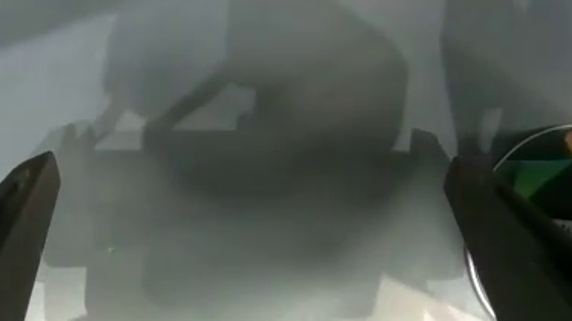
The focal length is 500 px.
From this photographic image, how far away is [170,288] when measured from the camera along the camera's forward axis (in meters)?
0.14

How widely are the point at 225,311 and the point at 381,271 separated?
4.7 cm

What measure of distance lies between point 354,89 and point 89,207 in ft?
0.27

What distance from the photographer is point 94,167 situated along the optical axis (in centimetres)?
13.8

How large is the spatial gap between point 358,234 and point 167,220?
5.5cm

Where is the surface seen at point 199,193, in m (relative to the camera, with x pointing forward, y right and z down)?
(0.141, -0.025, 0.010)

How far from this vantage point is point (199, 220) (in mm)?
141

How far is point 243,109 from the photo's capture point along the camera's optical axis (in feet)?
0.47

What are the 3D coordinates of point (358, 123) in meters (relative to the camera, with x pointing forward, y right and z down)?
(0.148, 0.020, -0.010)

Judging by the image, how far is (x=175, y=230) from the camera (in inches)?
5.49

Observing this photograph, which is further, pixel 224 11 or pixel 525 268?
pixel 224 11

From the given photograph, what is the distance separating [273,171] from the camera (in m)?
0.14

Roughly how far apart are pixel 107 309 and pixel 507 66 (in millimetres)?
134

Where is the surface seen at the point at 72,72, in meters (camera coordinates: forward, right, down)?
(0.139, -0.062, -0.025)

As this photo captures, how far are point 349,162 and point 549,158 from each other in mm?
50

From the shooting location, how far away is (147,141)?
0.14 meters

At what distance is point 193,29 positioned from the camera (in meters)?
0.14

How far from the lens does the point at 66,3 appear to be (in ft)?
0.46

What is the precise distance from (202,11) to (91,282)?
0.277 feet

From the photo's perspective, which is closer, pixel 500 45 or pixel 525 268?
pixel 525 268
